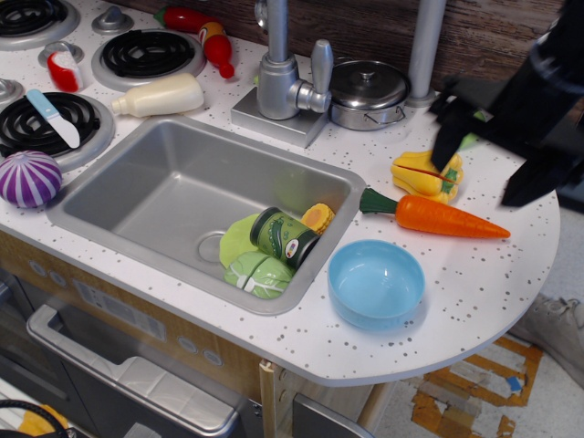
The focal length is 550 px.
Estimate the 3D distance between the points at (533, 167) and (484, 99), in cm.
6.0
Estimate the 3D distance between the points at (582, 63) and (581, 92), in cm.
1.6
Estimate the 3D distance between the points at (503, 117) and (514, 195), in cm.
6.4
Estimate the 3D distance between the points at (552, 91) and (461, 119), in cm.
5.5
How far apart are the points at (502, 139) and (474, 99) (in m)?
0.034
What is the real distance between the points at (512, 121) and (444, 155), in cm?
5.1
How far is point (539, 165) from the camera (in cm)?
33.9
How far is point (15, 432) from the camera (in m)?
0.264
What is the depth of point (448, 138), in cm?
34.5
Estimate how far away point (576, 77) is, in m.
0.276
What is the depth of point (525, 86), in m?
0.299
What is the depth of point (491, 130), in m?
0.340
